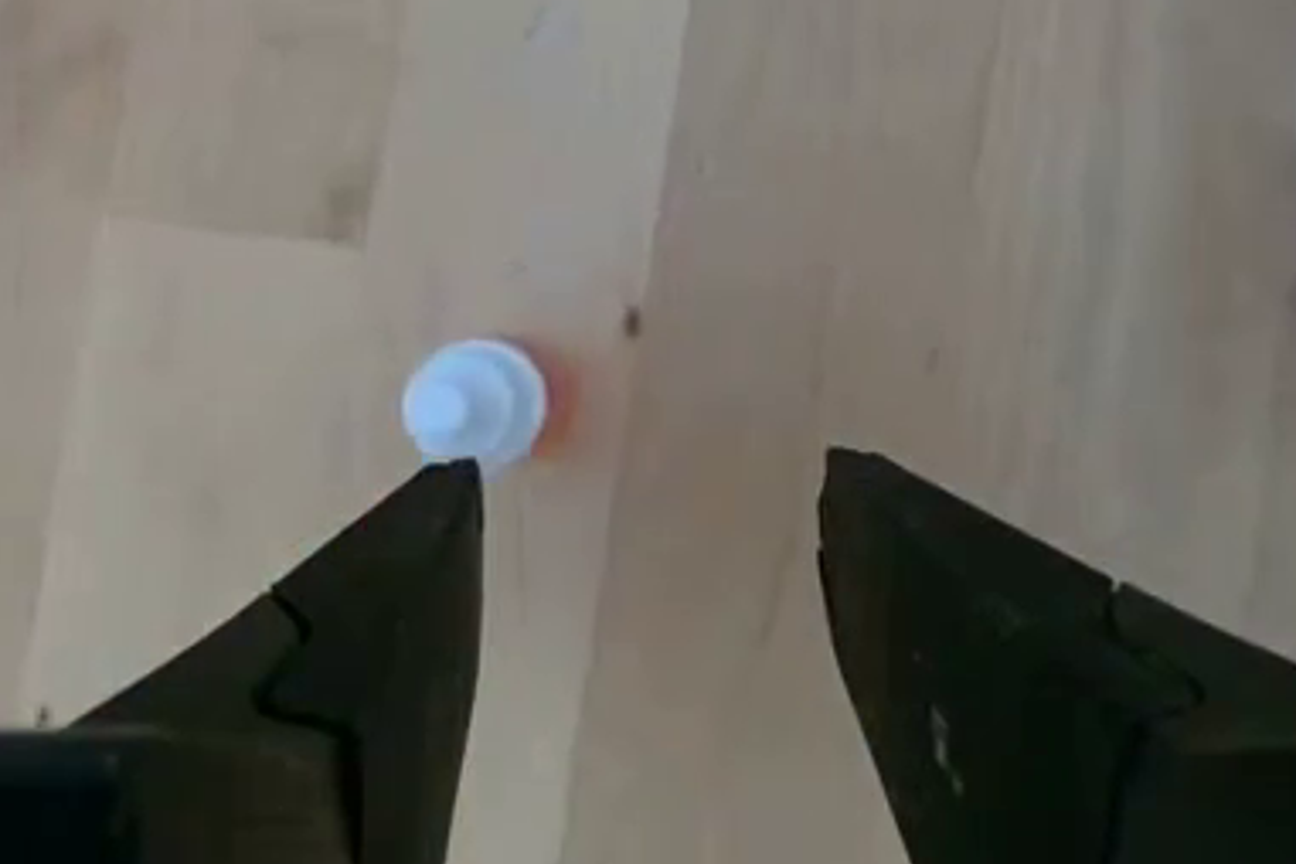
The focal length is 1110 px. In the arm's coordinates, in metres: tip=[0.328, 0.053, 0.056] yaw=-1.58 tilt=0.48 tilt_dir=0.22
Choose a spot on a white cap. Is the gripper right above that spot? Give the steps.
White cap: pixel (477, 403)
Going straight down, the gripper lands at: (657, 456)
Offset right in the image ≈ -0.026 m
Offset up in the image ≈ 0.009 m
Image right, in the arm's axes = (cos(yaw), sin(yaw)) = (cos(-1.58), sin(-1.58)) = (-0.009, -1.000)
Image up, in the arm's axes = (-sin(yaw), cos(yaw)) = (1.000, -0.009)
Move = offset right · image right + offset up · image up = -0.026 · (-0.009, -1.000) + 0.009 · (1.000, -0.009) = (0.009, 0.026) m
Goal = tip + move = (0.328, 0.053) + (0.009, 0.026) = (0.337, 0.079) m
Distance to move = √(0.009² + 0.026²) = 0.028 m
Lined up (within 0.02 m)? 0.028 ≥ 0.02, so no
